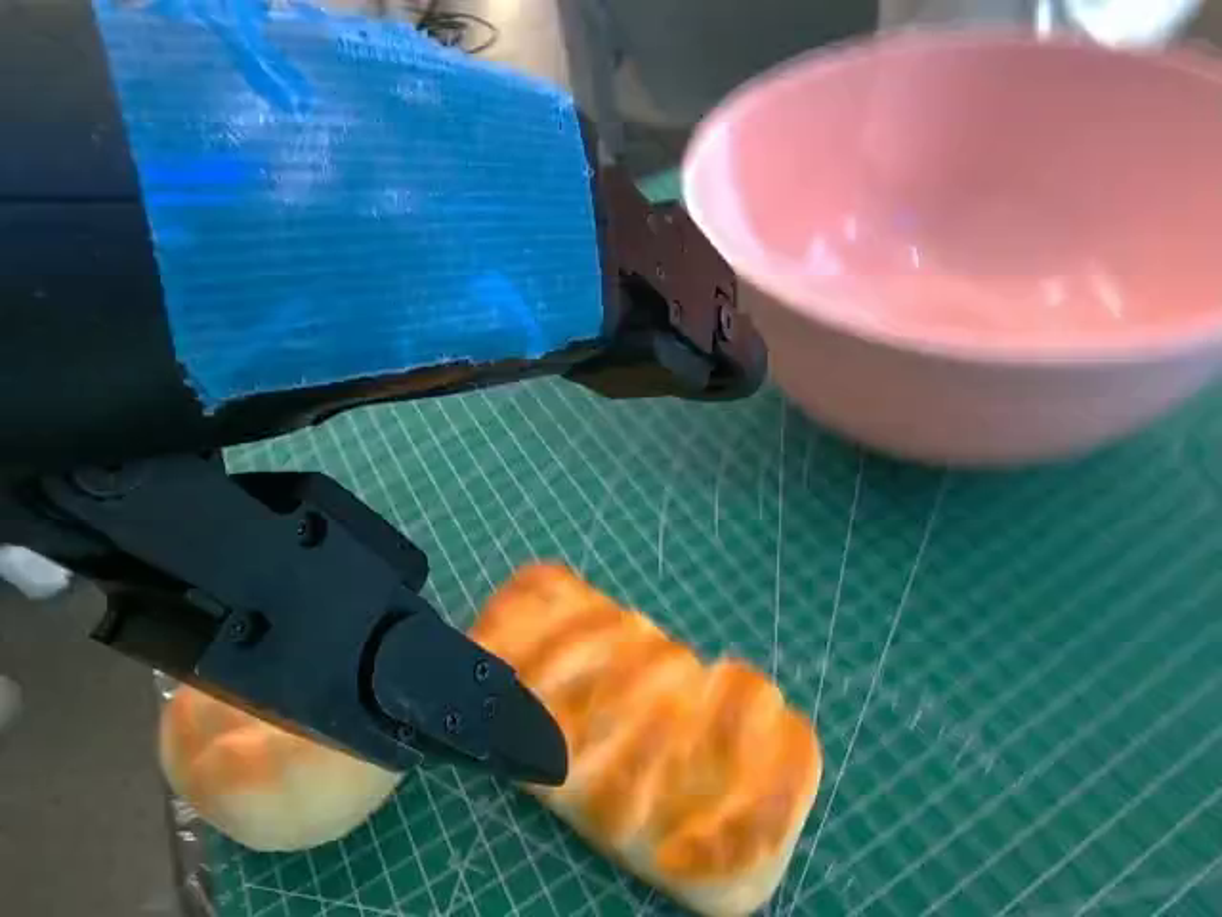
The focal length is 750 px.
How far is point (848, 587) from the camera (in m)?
0.26
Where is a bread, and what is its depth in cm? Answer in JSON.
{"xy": [694, 765], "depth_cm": 18.8}
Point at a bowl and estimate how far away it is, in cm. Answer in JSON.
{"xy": [965, 224], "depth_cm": 32.7}
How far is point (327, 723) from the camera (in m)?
0.08
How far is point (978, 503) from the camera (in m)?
0.27
